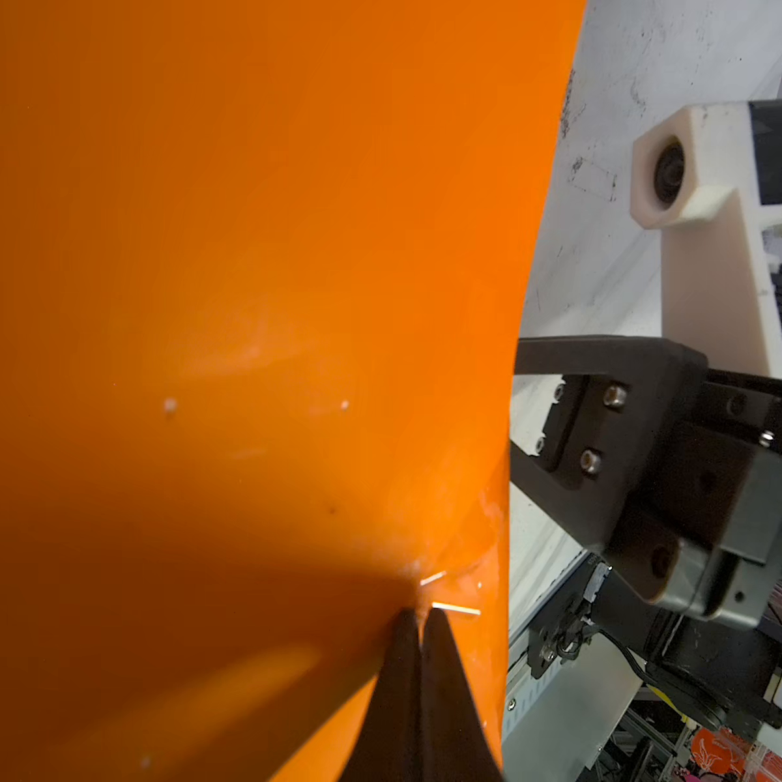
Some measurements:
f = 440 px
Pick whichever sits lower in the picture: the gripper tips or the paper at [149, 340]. the gripper tips
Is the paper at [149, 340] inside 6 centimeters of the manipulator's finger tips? no
